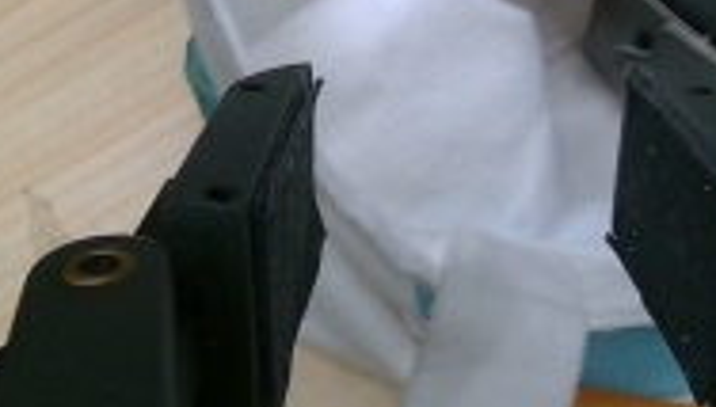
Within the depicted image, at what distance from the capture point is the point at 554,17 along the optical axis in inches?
7.66

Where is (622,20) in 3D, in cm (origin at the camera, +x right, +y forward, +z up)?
(5.2, 15.8, 3.6)

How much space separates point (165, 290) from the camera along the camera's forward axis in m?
0.072

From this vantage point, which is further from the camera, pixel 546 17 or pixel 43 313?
pixel 546 17

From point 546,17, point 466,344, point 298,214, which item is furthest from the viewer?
point 546,17

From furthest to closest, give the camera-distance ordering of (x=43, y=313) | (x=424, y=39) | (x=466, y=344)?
(x=424, y=39) > (x=466, y=344) > (x=43, y=313)

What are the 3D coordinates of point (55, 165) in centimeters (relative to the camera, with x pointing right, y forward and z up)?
(-8.1, 22.9, 1.1)

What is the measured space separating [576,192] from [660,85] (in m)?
0.090

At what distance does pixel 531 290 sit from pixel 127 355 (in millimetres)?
83

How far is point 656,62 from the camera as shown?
0.154m

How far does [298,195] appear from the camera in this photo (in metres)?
0.096

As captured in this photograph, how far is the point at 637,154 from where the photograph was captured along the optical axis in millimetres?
100

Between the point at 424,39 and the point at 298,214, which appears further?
the point at 424,39

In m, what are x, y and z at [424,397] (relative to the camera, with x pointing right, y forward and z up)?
(0.010, 0.124, -0.028)

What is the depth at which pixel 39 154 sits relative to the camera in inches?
9.07

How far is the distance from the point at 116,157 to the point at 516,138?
0.372 ft

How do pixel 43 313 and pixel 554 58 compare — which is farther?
pixel 554 58

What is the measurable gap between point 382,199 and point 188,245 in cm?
8.8

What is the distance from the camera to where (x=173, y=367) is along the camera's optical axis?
65 mm

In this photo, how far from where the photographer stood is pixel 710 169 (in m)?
0.081

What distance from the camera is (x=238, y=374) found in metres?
0.085

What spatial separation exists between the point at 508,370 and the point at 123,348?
7.3cm

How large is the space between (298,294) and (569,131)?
0.380ft
